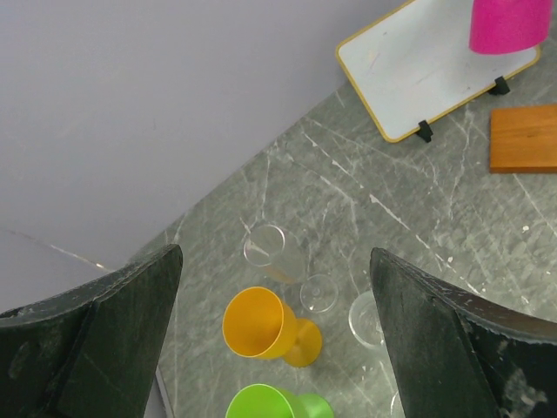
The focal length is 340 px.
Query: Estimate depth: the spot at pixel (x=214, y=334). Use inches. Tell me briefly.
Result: Looks like 24.1 inches.
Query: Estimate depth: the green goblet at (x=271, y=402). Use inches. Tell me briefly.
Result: Looks like 16.2 inches.
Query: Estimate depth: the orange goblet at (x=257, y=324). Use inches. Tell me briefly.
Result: Looks like 18.5 inches.
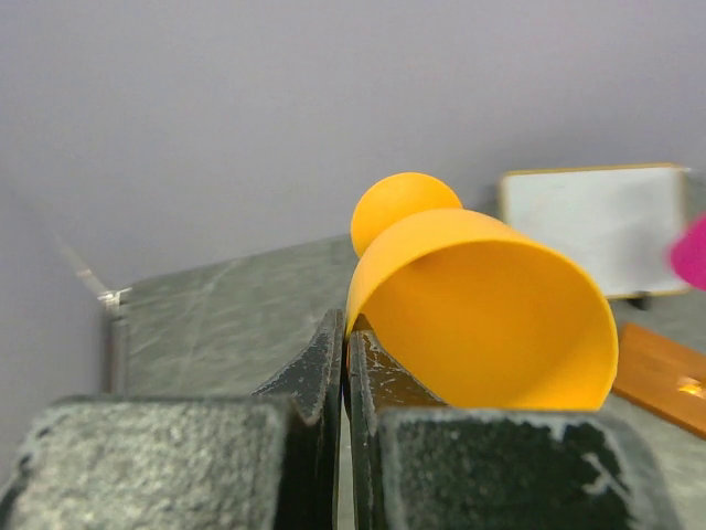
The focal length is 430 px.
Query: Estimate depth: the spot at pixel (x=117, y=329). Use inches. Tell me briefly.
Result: Looks like 27.2 inches.
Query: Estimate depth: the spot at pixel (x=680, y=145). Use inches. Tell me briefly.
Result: Looks like 33.7 inches.
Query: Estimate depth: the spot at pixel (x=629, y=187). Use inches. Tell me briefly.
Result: Looks like 27.1 inches.
